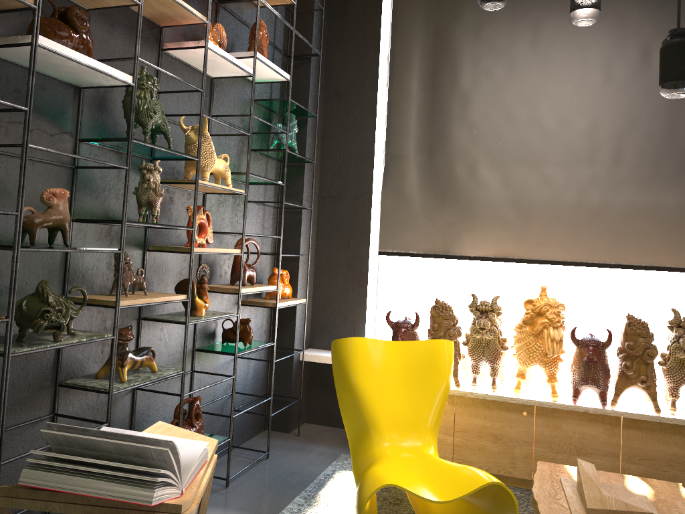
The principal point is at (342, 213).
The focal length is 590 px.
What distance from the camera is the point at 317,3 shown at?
4.22m

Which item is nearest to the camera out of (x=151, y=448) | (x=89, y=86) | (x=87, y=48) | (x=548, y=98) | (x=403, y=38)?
(x=151, y=448)

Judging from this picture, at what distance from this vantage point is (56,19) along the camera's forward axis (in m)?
2.12

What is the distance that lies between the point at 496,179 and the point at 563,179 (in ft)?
1.46

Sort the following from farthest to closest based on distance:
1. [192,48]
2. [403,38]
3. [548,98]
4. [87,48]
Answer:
[403,38] > [548,98] > [192,48] > [87,48]

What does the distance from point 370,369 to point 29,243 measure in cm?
164

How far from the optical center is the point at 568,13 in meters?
4.10

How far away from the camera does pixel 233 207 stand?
12.2 feet

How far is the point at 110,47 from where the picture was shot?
8.65 feet

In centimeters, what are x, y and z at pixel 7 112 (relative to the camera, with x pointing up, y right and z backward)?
(37, -122, -215)

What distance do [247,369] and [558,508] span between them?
217 centimetres

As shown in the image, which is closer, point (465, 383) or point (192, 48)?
point (192, 48)

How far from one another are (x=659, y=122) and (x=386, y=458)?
2.79 metres

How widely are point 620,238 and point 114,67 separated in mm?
3212

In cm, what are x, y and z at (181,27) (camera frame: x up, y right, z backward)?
(99, -85, -314)

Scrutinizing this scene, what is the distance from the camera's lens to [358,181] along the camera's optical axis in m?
4.50

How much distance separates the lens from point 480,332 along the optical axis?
3493 millimetres

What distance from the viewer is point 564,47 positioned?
4095 mm

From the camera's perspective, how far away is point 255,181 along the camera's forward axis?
3.70 m

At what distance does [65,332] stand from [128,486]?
88 cm

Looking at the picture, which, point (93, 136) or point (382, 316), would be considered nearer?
point (93, 136)

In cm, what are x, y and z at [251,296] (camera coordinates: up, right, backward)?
(-55, -62, -399)

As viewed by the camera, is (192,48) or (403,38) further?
(403,38)
